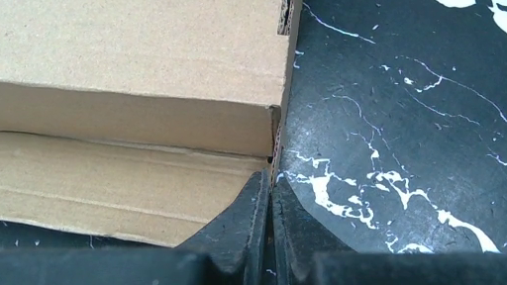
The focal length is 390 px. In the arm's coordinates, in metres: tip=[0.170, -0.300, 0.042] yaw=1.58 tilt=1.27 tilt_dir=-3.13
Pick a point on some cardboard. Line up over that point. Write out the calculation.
Cardboard: at (129, 65)
Where the gripper would land: (271, 204)
Error right in the image ≈ -0.052 m
Error up in the image ≈ 0.037 m
Image right, in the arm's axes = (cos(yaw), sin(yaw)) = (cos(1.58), sin(1.58)) = (-0.009, 1.000)
Image up, in the arm's axes = (-sin(yaw), cos(yaw)) = (-1.000, -0.009)
Move = error right * image right + error up * image up = -0.052 * (-0.009, 1.000) + 0.037 * (-1.000, -0.009) = (-0.037, -0.052) m
Target = tip + move = (0.170, -0.300) + (-0.037, -0.052) = (0.133, -0.352) m
Length of the move = sqrt((-0.037)^2 + (-0.052)^2) = 0.064 m
Lined up before the move (within 0.02 m)? 0.064 >= 0.02, so no
